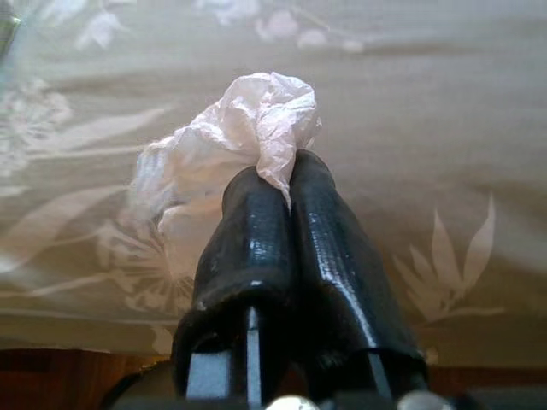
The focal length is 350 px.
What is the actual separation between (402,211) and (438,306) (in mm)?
55

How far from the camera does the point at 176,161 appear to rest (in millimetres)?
129

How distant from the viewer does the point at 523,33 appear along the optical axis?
16.3 centimetres

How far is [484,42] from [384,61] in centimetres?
4.9

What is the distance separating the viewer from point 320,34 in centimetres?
17.6

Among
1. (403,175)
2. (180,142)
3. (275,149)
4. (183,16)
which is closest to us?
(275,149)

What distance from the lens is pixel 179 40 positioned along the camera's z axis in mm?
180

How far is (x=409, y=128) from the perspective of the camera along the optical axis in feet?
0.516

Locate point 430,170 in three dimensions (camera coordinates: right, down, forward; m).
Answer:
(0.072, -0.015, 0.154)

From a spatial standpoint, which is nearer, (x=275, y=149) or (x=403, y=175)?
(x=275, y=149)

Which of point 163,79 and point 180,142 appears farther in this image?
point 163,79

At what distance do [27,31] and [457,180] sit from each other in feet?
0.774

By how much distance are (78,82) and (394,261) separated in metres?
0.185

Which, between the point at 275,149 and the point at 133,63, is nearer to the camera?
the point at 275,149

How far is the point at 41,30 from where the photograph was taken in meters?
0.187

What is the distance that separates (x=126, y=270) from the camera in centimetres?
16.6

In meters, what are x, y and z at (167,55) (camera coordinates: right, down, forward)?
(-0.054, -0.077, 0.178)

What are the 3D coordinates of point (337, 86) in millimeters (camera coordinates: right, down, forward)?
(32, -56, 165)

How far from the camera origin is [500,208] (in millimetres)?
154

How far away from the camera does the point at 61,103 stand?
17.6 cm

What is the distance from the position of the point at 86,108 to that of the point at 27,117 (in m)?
0.032

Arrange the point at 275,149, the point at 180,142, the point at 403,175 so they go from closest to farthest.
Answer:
the point at 275,149, the point at 180,142, the point at 403,175

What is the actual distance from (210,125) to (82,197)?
0.086 metres
